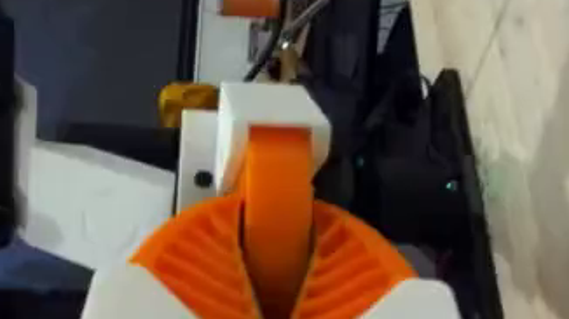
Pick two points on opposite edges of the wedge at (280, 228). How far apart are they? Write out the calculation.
Actual size ≈ 1.7 cm
Opposite edges: (241, 230), (312, 227)
Apparent size = sqrt((312 - 241)^2 + (230 - 227)^2) = 71 px
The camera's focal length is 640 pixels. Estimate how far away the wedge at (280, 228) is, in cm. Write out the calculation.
Distance from the camera = focal length * actual size / apparent size = 640 * 1.7 / 71 = 15.3 cm
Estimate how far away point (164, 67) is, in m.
1.702
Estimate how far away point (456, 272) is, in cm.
40.6
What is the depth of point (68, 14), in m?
1.715
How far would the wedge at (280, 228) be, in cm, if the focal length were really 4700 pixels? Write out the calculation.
Distance from the camera = focal length * actual size / apparent size = 4700 * 1.7 / 71 = 112.5 cm
